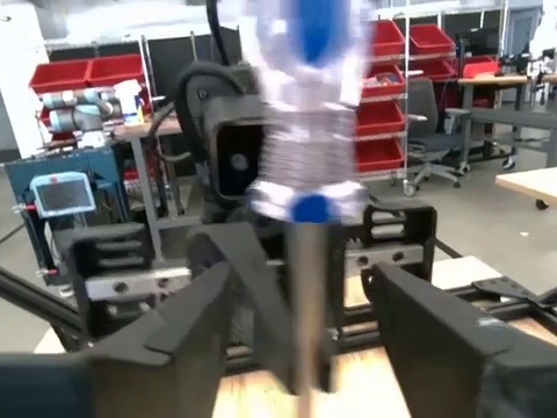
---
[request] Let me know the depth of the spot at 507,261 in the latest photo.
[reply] About 7.3ft.
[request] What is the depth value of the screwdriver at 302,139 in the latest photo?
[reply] The camera is 0.3ft from the screwdriver at 302,139 in the latest photo.
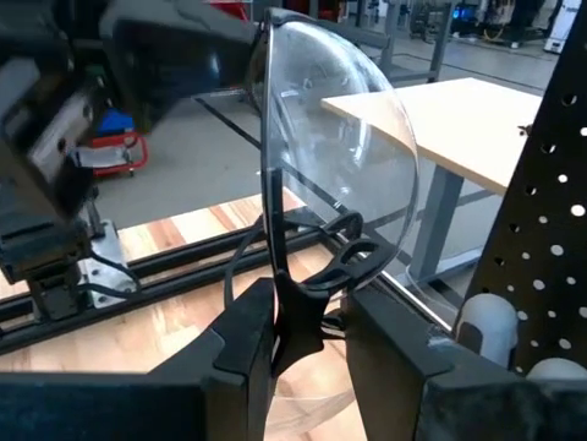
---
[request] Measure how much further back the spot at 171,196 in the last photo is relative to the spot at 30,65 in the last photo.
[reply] Estimated 6.7ft.
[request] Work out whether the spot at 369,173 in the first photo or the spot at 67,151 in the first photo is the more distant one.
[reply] The spot at 369,173 in the first photo is deeper.
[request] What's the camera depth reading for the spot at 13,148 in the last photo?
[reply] 0.4ft.
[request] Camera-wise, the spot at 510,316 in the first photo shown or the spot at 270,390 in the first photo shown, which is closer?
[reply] The spot at 270,390 in the first photo shown is nearer the lens.
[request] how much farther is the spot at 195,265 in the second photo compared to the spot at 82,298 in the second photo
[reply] by 0.3ft
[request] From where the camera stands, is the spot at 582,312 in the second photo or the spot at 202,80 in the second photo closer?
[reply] the spot at 202,80 in the second photo
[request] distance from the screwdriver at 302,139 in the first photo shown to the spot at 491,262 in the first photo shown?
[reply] Best guess: 8.2ft.
